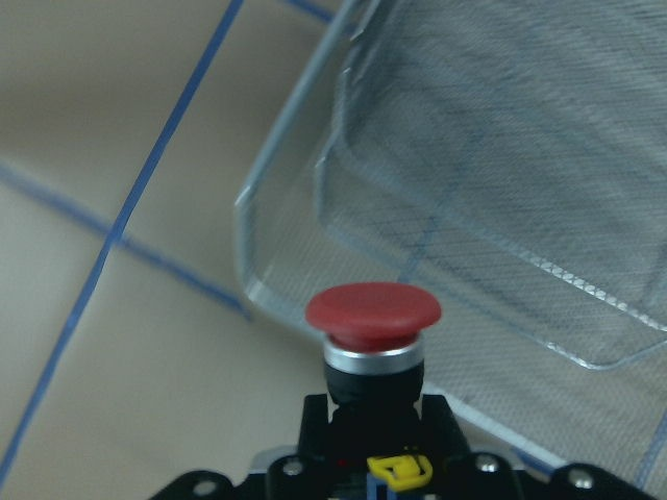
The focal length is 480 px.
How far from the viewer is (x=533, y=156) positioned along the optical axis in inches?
14.98

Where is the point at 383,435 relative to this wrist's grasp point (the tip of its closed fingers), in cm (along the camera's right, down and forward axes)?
(0.1, -0.6, -2.6)

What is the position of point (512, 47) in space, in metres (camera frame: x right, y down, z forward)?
(0.143, -0.166, 0.392)

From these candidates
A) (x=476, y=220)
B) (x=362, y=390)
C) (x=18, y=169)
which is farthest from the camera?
(x=18, y=169)

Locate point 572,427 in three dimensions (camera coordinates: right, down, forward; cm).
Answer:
(18.6, 13.9, 38.1)

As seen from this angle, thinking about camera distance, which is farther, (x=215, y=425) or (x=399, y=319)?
(x=215, y=425)

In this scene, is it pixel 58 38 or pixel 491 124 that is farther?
pixel 58 38

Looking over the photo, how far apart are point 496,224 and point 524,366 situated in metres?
0.114

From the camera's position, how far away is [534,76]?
38.7 centimetres

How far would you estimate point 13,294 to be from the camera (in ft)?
1.423

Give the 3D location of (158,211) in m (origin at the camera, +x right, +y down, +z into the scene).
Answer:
(-0.157, -0.035, 0.427)

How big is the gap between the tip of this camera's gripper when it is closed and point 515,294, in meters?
0.252

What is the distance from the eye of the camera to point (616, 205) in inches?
14.68

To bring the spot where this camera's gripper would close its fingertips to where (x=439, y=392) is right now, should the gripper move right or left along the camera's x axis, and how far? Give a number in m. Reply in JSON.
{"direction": "right", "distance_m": 0.069}

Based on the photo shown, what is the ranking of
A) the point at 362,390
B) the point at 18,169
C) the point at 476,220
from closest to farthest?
1. the point at 362,390
2. the point at 476,220
3. the point at 18,169

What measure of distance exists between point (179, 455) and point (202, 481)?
0.343m

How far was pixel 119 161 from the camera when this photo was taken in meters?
0.430

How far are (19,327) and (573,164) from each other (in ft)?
1.611

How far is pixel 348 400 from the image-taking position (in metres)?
0.141

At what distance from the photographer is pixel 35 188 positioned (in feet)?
1.421

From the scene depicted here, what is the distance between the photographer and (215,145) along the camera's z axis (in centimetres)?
42.7

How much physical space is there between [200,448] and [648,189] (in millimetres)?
417

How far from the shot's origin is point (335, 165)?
395 mm

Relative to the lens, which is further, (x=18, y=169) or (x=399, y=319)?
(x=18, y=169)

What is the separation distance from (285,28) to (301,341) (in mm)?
272

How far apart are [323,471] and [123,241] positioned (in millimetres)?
364

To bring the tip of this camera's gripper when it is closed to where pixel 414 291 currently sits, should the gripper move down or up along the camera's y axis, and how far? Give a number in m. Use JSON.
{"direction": "up", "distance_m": 0.044}
